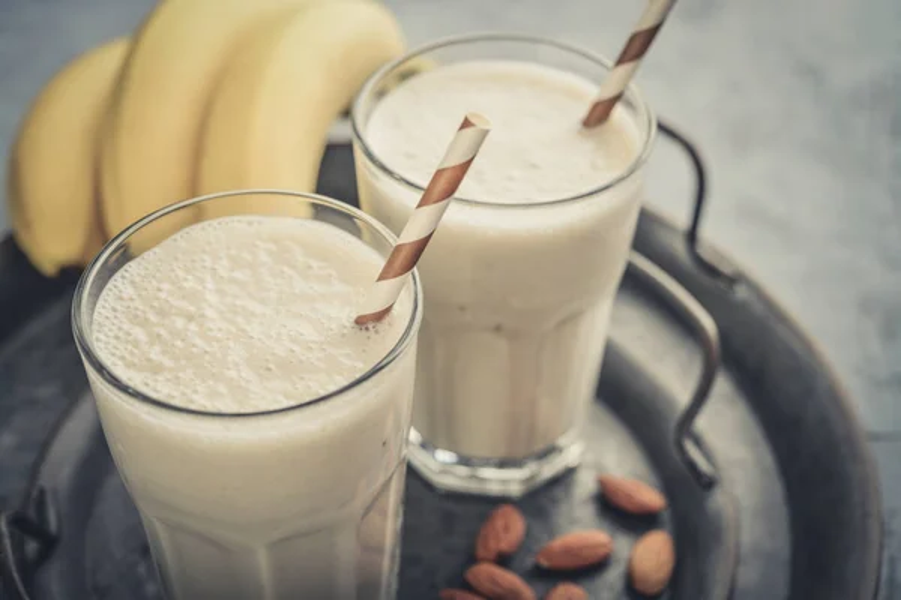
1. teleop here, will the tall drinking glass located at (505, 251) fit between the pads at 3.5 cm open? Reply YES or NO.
NO
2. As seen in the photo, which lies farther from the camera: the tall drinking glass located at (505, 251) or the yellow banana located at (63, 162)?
the yellow banana
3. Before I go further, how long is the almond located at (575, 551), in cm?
2.3 cm
